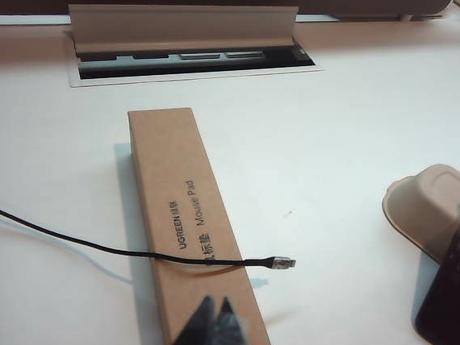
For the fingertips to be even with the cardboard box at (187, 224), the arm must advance 17.6 cm.
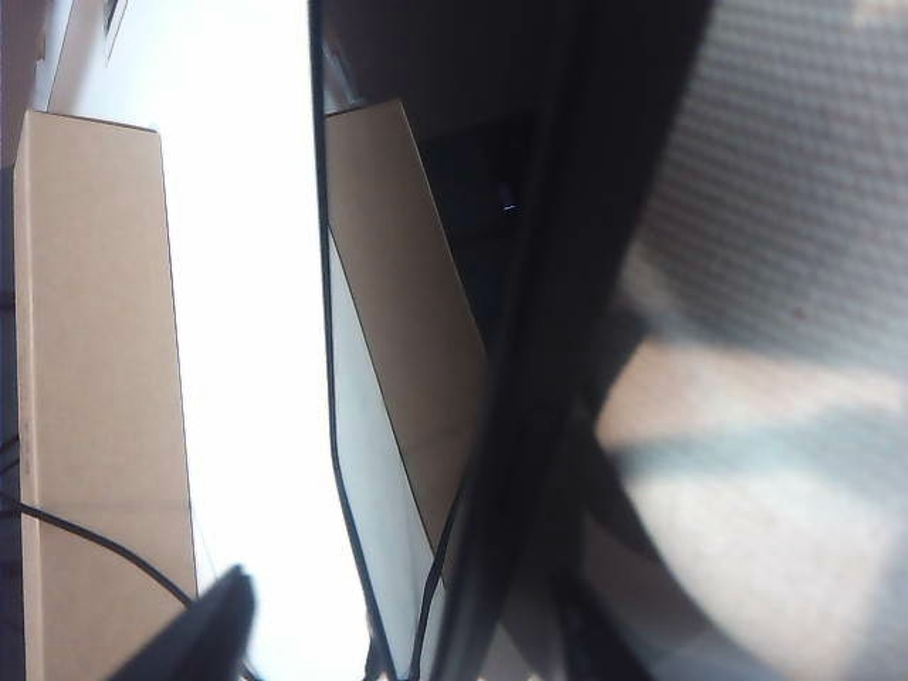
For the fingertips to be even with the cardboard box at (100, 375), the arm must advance 20.2 cm.
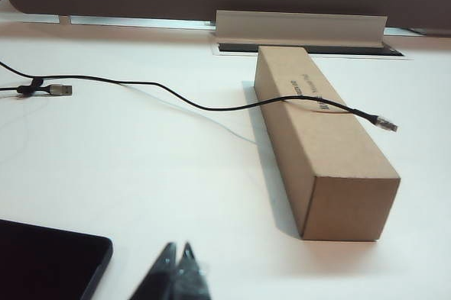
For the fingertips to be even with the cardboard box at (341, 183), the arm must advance 14.1 cm.
